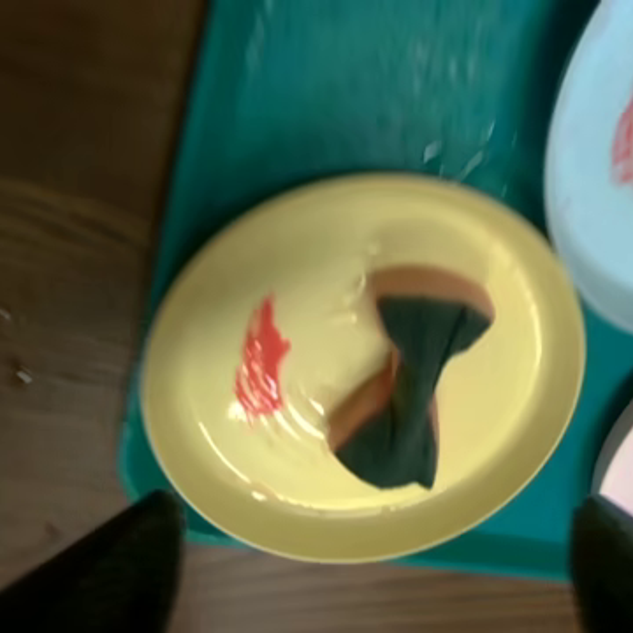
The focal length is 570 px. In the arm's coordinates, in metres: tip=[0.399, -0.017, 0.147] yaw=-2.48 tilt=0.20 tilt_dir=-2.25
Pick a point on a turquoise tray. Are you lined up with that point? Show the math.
Turquoise tray: pixel (373, 85)
Where the gripper would land: (303, 258)
Gap right in the picture ≈ 0.028 m
Gap up in the picture ≈ 0.064 m
Picture right, in the arm's axes = (cos(yaw), sin(yaw)) = (cos(-2.48), sin(-2.48)) = (-0.789, -0.614)
Picture up, in the arm's axes = (-sin(yaw), cos(yaw)) = (0.614, -0.789)
Move = gap right × picture right + gap up × picture up = 0.028 × (-0.789, -0.614) + 0.064 × (0.614, -0.789) = (0.017, -0.068) m
New position = tip + move = (0.399, -0.017) + (0.017, -0.068) = (0.416, -0.085) m
Length of the move = √(0.017² + (-0.068)²) = 0.070 m
Lined up (within 0.02 m)? 0.070 ≥ 0.02, so no
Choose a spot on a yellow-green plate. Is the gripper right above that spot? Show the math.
Yellow-green plate: pixel (248, 465)
Where the gripper would land: (303, 258)
Gap right in the picture ≈ -0.029 m
Gap up in the picture ≈ -0.099 m
Picture right, in the arm's axes = (cos(yaw), sin(yaw)) = (cos(-2.48), sin(-2.48)) = (-0.789, -0.614)
Picture up, in the arm's axes = (-sin(yaw), cos(yaw)) = (0.614, -0.789)
Move = gap right × picture right + gap up × picture up = -0.029 × (-0.789, -0.614) + (-0.099) × (0.614, -0.789) = (-0.038, 0.096) m
New position = tip + move = (0.399, -0.017) + (-0.038, 0.096) = (0.361, 0.079) m
Length of the move = √((-0.038)² + 0.096²) = 0.103 m
Lined up (within 0.02 m)? 0.103 ≥ 0.02, so no
